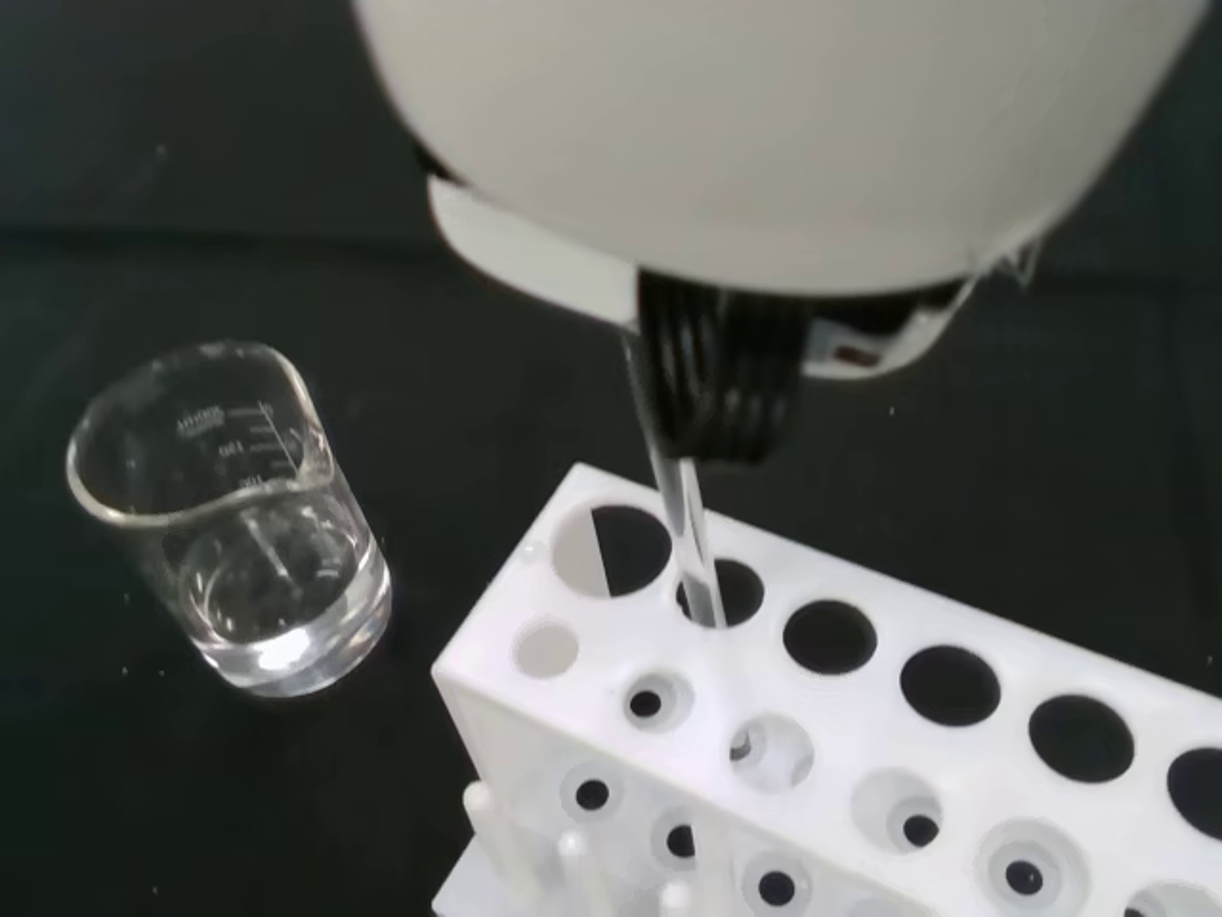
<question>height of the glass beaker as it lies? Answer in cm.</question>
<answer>about 10.0 cm</answer>
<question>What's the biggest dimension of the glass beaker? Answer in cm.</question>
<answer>about 11.5 cm</answer>
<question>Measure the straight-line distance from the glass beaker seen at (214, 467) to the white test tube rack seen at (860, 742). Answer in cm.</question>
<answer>about 22.7 cm</answer>
